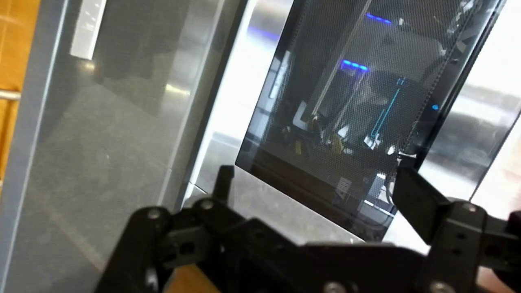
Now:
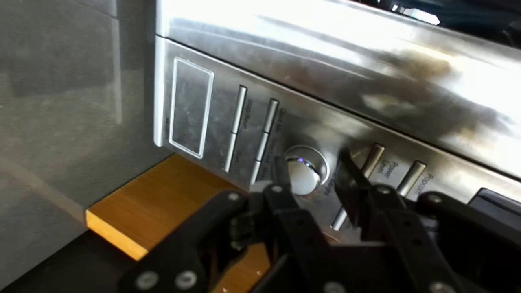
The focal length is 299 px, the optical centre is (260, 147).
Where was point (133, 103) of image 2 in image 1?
hidden
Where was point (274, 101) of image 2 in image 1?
hidden
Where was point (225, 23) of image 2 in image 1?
hidden
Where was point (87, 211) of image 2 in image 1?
hidden
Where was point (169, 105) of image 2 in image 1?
hidden
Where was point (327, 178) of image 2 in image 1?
hidden
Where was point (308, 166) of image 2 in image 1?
hidden
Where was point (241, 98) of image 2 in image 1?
hidden
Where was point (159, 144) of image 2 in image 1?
hidden
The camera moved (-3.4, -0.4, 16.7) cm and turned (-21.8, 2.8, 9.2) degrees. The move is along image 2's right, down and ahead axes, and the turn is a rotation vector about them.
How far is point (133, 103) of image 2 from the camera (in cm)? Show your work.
Same point in image 1: hidden, so can't triangulate
Estimated depth ~ 23.0 cm
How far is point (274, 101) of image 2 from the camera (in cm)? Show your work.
Same point in image 1: hidden, so can't triangulate
Estimated depth ~ 17.5 cm
